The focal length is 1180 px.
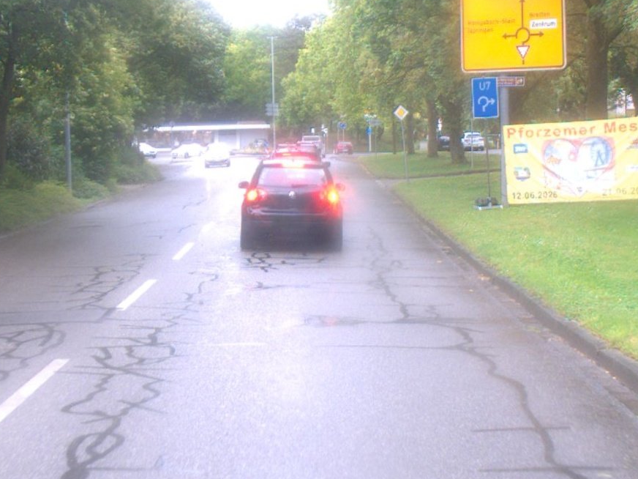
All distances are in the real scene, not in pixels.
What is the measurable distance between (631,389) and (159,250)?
12.8 meters

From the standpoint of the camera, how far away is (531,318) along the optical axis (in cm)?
1200

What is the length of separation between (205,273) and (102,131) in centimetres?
2868

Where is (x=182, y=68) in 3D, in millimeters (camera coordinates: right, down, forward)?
(-7203, -8605, 62137)

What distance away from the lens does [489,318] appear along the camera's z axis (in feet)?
39.5

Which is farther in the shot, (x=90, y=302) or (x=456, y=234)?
(x=456, y=234)

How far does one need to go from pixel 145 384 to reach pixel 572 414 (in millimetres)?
2866

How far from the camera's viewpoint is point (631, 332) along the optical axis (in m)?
9.55

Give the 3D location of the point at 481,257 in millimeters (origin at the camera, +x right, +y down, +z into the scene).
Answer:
(2425, 253, 17664)

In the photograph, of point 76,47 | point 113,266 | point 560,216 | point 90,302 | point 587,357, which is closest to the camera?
point 587,357

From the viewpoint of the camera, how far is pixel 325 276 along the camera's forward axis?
15.9 metres

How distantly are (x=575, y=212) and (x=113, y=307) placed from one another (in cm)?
1303

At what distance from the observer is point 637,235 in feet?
59.1

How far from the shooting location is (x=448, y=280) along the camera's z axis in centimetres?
1543

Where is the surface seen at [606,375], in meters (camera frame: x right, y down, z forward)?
(2.13, 0.96, 8.81)

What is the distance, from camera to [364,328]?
36.7 feet

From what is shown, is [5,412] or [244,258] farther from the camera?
[244,258]

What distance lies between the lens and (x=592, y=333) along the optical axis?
32.8ft

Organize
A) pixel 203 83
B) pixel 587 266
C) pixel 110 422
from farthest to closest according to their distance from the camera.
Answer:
pixel 203 83 > pixel 587 266 > pixel 110 422

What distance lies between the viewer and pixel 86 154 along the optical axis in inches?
1729

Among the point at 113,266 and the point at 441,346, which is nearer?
the point at 441,346

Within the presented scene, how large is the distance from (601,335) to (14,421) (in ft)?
16.6

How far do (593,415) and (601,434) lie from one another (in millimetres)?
384
